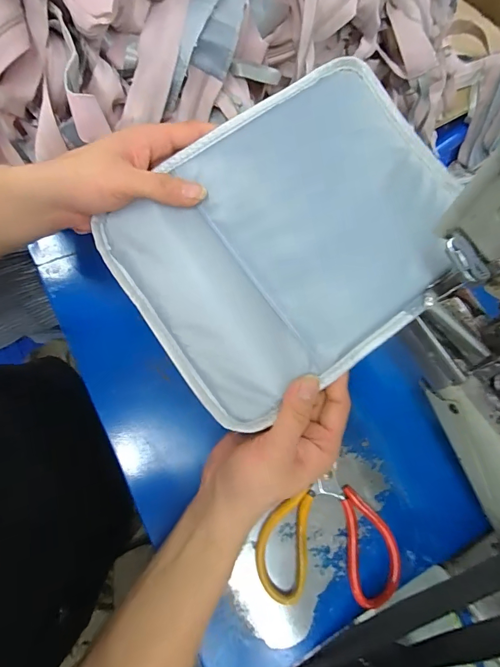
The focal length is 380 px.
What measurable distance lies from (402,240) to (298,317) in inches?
4.45

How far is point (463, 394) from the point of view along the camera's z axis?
31.8 cm

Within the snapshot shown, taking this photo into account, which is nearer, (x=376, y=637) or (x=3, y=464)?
(x=376, y=637)

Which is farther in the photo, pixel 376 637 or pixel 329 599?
pixel 329 599

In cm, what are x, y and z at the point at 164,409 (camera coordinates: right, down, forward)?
(-13.7, 12.2, 61.8)

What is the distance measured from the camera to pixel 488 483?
0.32 meters

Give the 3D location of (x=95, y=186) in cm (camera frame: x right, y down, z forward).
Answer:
(-11.4, -10.9, 28.4)

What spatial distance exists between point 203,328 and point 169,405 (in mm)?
348

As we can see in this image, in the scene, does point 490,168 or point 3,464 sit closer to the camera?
point 490,168

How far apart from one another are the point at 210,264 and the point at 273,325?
7.2 cm

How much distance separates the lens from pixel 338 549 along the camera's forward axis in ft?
1.26

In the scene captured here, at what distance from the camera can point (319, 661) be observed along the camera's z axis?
0.35m

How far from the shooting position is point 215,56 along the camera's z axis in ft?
1.26

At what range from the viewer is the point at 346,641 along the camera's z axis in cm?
34.2

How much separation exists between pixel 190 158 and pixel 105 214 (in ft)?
0.27

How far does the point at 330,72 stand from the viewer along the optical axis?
342 mm

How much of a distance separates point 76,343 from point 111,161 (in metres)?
0.36

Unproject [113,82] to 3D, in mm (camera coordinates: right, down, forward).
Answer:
(-133, -243, 372)

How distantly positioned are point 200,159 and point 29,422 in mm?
479

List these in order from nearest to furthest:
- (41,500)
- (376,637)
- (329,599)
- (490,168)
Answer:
(490,168), (376,637), (329,599), (41,500)

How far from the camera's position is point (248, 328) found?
30.8 cm

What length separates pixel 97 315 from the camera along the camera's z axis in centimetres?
58.0

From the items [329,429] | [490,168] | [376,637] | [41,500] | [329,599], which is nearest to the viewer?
[490,168]
